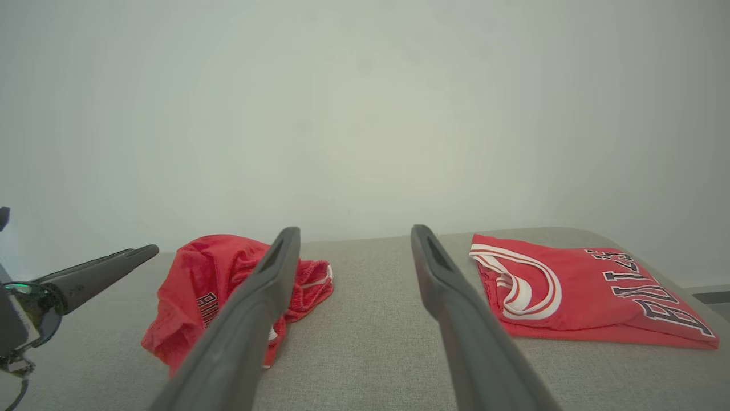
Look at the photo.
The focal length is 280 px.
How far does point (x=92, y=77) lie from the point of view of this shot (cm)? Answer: about 62.6 cm
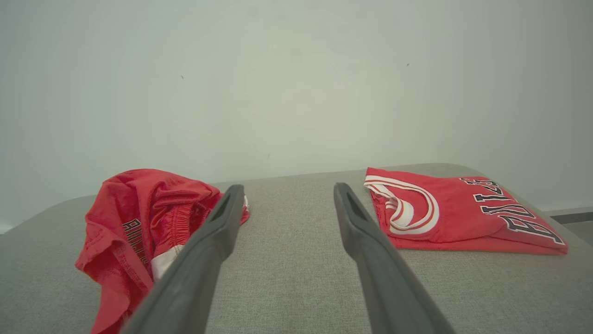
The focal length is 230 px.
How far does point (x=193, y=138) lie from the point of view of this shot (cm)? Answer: about 65.8 cm
